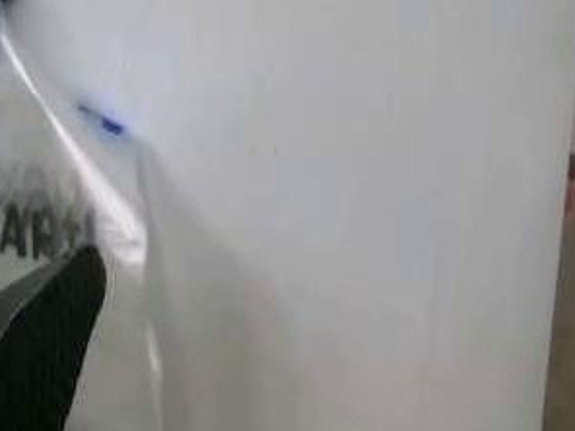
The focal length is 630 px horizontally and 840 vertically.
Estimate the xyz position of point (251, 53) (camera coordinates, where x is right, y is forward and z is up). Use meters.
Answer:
(-0.029, 0.516, 0.097)

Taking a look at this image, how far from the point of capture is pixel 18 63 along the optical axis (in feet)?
1.527

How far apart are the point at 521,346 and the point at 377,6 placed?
274mm

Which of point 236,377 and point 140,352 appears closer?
point 140,352

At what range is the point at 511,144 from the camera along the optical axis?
55.4cm

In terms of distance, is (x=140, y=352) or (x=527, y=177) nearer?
(x=140, y=352)

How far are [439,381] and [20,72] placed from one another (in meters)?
0.408

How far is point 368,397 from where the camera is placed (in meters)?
0.581

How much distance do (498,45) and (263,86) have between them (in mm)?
201

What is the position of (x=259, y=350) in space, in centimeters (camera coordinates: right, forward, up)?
(-2.5, 56.2, -9.1)

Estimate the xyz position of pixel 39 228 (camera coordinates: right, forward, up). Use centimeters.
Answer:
(-18.6, 47.6, -0.8)

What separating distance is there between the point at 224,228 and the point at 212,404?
4.86 inches

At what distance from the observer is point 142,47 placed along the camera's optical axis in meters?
0.507

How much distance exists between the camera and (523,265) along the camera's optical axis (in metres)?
0.575

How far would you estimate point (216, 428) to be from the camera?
1.873 ft

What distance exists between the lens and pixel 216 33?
1.676 feet

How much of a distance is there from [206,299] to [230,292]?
2.1 centimetres

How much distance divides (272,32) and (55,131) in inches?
6.99

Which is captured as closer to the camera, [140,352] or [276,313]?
[140,352]

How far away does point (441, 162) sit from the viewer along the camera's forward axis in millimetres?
550

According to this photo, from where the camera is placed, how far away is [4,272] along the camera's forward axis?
0.489 metres
